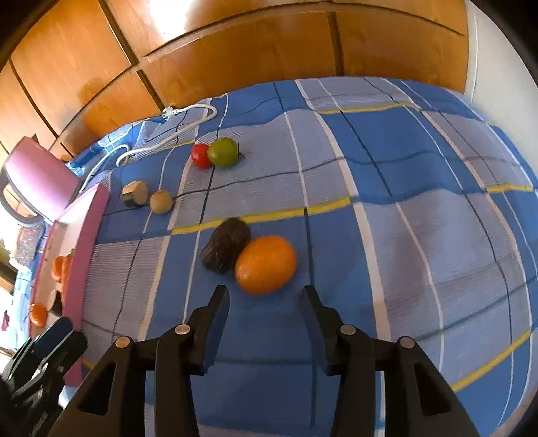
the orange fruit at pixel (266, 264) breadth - 0.04 m
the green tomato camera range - 0.20 m
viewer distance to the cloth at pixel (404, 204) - 0.14 m
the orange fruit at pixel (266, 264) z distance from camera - 0.12 m
